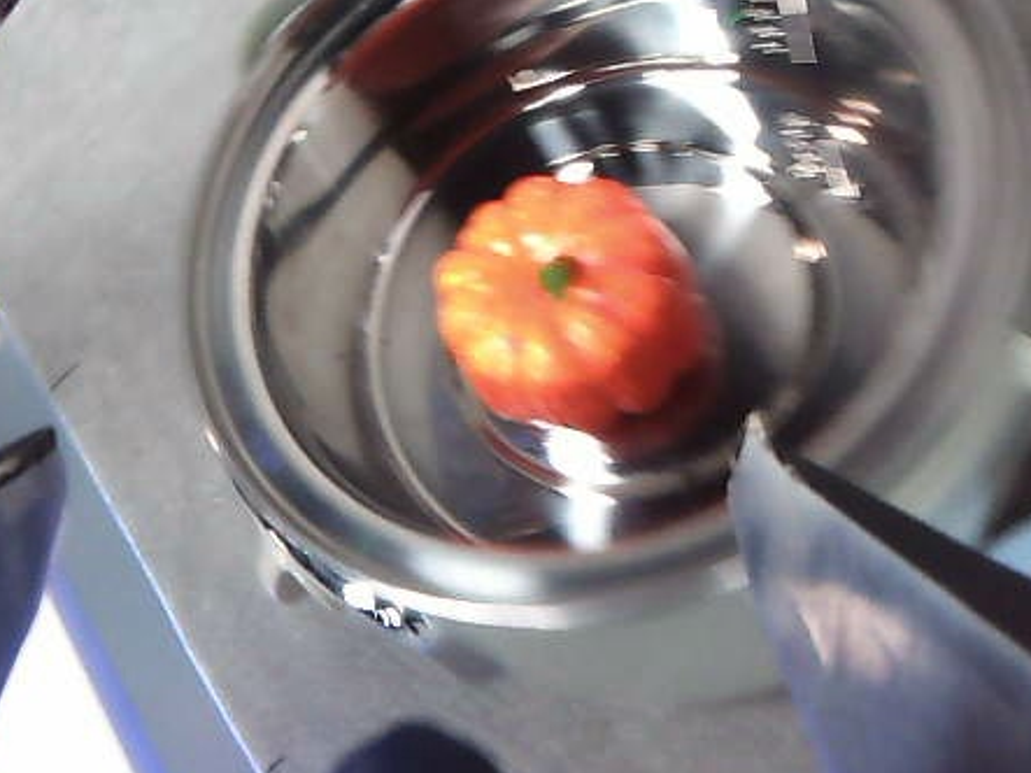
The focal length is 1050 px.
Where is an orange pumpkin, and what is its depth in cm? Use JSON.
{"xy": [573, 303], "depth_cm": 30.1}
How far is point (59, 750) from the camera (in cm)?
5.2
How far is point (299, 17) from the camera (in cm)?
35.7
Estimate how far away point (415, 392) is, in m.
0.373
